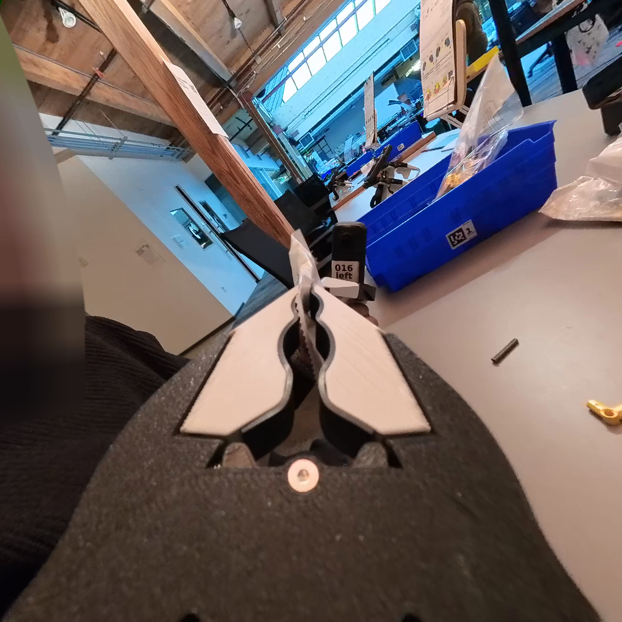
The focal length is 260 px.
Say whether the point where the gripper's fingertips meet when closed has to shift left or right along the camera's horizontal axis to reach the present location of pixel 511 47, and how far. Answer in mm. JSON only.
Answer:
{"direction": "right", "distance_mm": 862}

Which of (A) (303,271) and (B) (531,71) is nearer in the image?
(A) (303,271)

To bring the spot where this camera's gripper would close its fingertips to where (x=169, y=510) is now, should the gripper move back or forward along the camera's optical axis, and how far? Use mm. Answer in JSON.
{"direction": "back", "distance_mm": 106}

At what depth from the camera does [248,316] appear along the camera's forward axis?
4.04 metres

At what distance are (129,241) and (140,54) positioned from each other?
2.95 m

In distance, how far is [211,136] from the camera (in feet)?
5.23

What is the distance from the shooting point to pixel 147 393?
1.082ft

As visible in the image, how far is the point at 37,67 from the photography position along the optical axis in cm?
254.0

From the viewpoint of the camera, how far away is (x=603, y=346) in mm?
206

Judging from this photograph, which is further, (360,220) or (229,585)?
(360,220)

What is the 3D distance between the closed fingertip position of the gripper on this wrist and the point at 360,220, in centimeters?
48.5

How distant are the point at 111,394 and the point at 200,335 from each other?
4.56 m

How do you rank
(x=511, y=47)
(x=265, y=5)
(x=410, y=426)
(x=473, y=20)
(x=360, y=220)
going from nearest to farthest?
(x=410, y=426), (x=360, y=220), (x=511, y=47), (x=473, y=20), (x=265, y=5)

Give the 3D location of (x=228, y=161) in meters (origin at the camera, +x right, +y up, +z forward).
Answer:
(-0.524, 0.952, 1.658)

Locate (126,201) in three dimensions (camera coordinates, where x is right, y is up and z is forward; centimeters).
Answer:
(-258.5, 154.1, 365.6)

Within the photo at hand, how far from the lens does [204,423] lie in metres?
0.07

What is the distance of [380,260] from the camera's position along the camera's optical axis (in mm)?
420

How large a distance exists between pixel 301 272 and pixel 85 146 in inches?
188.11

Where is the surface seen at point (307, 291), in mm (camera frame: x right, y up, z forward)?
(-2, 9, 126)

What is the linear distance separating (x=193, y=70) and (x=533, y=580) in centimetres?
632.0

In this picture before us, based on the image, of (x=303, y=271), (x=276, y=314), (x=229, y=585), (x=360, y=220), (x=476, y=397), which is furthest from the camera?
(x=360, y=220)

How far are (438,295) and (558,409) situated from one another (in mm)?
209

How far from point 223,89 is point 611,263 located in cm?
659.2

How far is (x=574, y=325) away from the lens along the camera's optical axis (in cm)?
23.2

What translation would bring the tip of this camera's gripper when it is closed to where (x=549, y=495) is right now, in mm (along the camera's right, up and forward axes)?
(150, -130, 11)

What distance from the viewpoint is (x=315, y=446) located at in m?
0.33

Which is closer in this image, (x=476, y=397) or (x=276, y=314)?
(x=276, y=314)
